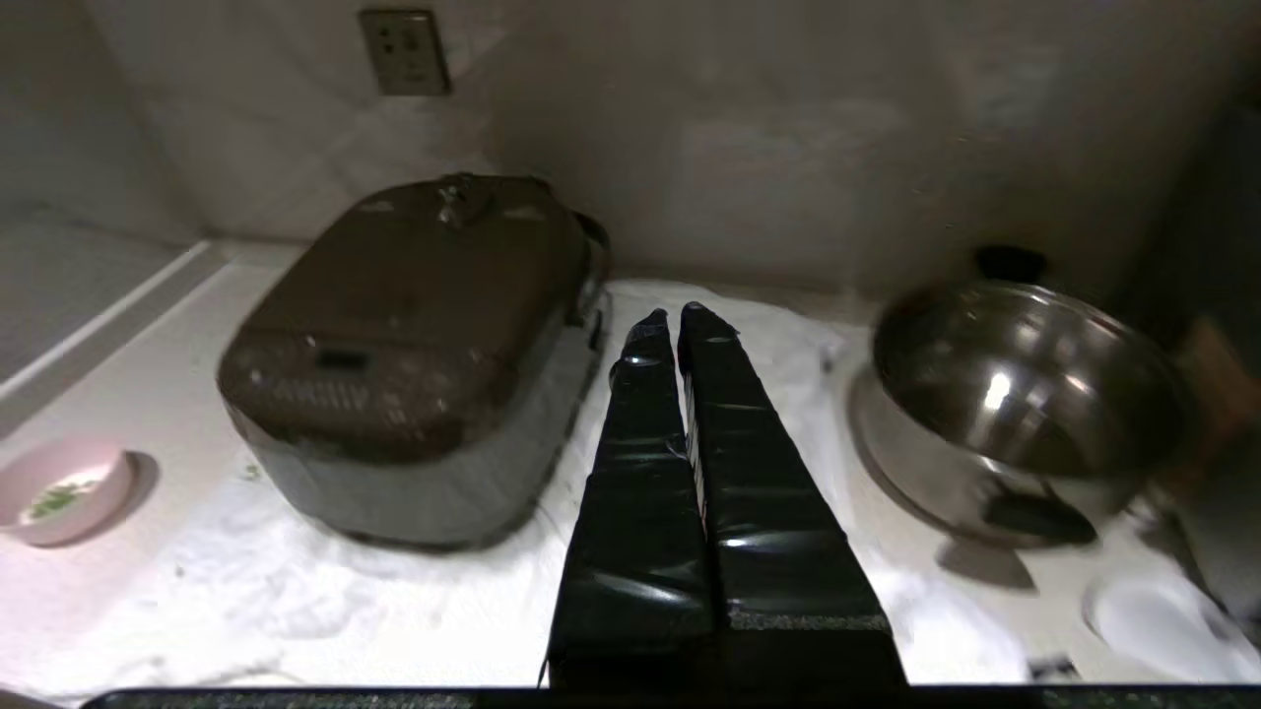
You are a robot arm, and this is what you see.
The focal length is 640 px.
Side to side, the width of the cooker at <413, 355> is about 0.289 m.
Looking at the steel pan at <1026, 394> and the cooker at <413, 355>, the one further back is the steel pan.
The segment joining the cooker at <413, 355> and the steel pan at <1026, 394> has a length of 0.573 m.
